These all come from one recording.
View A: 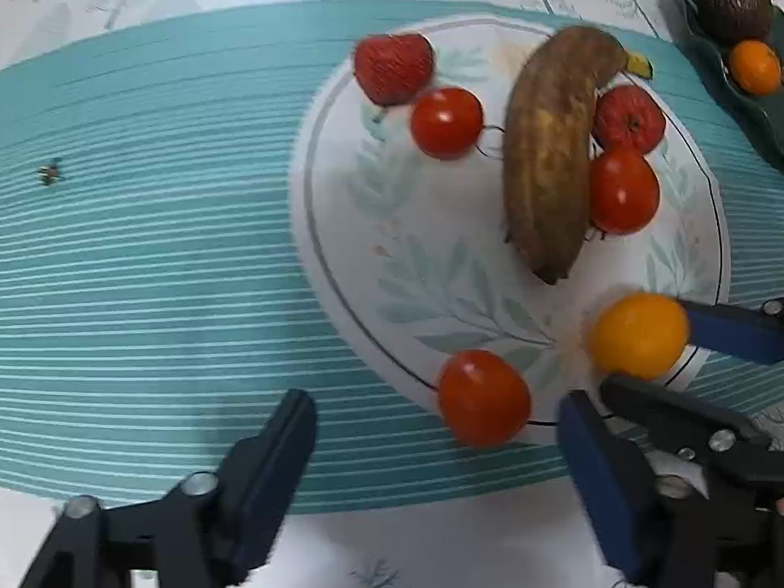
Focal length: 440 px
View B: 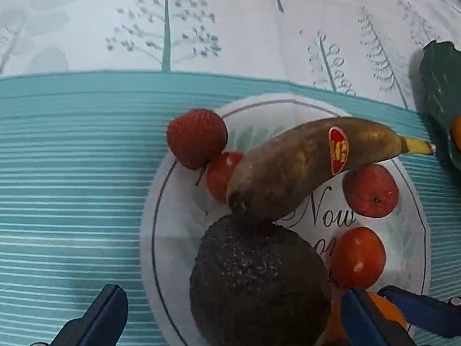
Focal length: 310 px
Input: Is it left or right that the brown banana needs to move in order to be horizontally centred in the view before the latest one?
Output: Left.
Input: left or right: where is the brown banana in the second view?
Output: Right.
